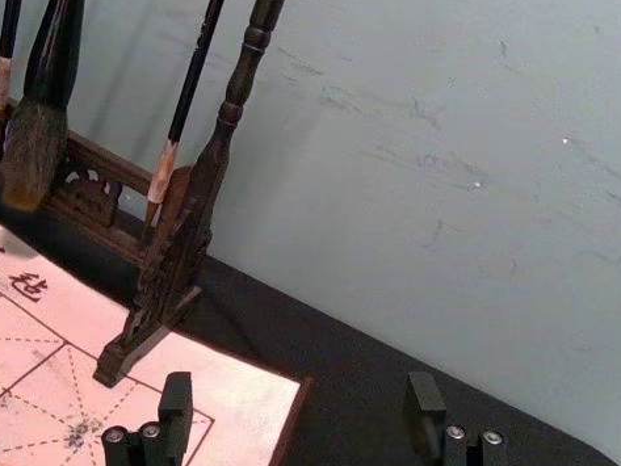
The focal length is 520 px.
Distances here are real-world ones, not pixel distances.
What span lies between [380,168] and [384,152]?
1.2cm

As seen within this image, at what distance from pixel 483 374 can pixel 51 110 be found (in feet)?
1.21

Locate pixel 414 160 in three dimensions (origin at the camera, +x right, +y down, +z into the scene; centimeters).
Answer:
(7.6, -5.3, 38.6)

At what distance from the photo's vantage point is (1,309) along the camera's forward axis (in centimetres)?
29.7

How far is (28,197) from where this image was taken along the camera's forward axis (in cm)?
29.6

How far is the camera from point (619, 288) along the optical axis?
38.5cm

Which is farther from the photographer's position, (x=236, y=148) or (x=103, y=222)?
(x=236, y=148)

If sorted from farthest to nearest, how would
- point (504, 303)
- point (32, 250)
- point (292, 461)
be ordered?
point (504, 303) → point (32, 250) → point (292, 461)

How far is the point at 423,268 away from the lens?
0.41m

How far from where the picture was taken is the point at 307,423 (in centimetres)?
32.3

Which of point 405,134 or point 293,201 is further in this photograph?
point 293,201

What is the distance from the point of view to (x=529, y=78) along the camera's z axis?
35.2 centimetres

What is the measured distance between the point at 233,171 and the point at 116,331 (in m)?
0.16

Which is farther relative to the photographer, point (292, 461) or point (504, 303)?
point (504, 303)

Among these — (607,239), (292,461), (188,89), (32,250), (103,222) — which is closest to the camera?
(188,89)

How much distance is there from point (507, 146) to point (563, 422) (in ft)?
0.75

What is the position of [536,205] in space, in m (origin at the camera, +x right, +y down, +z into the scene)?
(0.160, -0.020, 0.378)

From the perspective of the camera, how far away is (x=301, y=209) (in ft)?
1.37

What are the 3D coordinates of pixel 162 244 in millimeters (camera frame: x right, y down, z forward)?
(-84, 7, 289)

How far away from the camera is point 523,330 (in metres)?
0.41

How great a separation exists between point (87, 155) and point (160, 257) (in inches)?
3.20

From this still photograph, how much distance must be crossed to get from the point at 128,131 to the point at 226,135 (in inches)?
7.93

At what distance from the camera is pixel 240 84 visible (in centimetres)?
25.7
